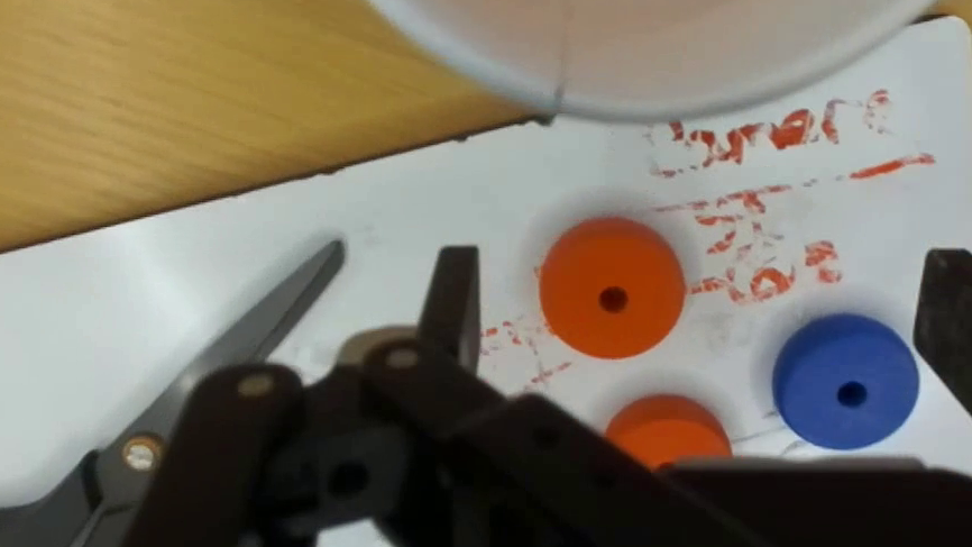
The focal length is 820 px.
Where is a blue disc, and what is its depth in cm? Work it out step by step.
Location: (845, 362)
Endpoints: (772, 381), (919, 381)
Size in pixels = 919 − 772 = 147 px
Actual size ≈ 3.9 cm
Depth = focal length × actual size ÷ size in pixels = 820 × 3.9 ÷ 147 = 21.8 cm
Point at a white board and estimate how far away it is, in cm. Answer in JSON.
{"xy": [107, 327], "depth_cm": 22.4}
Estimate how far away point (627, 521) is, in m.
0.078
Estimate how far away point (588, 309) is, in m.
0.211
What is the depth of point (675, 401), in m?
0.228
